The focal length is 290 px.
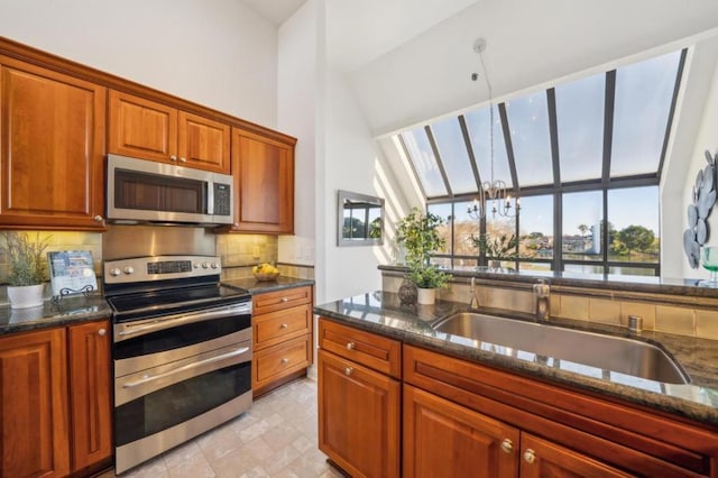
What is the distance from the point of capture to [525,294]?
1555 mm

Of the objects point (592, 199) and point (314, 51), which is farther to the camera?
point (592, 199)

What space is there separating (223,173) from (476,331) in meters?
2.28

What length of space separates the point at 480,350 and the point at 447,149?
5.34 meters

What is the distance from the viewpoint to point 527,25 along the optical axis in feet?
9.48

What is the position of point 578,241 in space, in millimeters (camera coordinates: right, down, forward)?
(3919, 50, 5129)

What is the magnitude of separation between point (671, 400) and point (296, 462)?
1.84 metres

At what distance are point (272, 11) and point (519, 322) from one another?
3791 millimetres

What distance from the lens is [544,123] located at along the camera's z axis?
15.6ft

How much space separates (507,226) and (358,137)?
377 cm

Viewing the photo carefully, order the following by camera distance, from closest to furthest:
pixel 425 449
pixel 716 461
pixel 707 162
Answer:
pixel 716 461, pixel 425 449, pixel 707 162

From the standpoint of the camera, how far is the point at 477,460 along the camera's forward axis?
1057 mm

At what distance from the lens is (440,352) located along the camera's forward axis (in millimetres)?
1162

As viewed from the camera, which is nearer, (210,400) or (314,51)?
(210,400)

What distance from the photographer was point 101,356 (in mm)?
1599

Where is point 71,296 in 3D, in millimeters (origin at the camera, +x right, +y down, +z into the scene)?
(-1875, 376, 1870)

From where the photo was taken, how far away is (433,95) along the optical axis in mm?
3791

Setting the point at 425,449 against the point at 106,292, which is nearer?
the point at 425,449

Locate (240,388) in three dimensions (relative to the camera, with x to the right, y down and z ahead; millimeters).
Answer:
(-891, 1127, 2160)

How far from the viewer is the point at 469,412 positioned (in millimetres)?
1080

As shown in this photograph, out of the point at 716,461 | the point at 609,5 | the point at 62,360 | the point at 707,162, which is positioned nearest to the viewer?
the point at 716,461

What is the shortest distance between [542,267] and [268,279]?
5066 mm

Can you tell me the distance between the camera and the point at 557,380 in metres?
0.90
